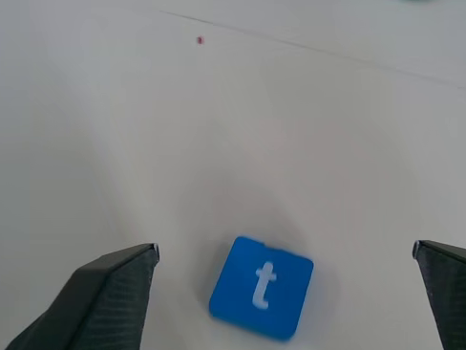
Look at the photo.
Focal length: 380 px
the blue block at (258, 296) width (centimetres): 3.1
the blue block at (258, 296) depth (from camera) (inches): 5.3
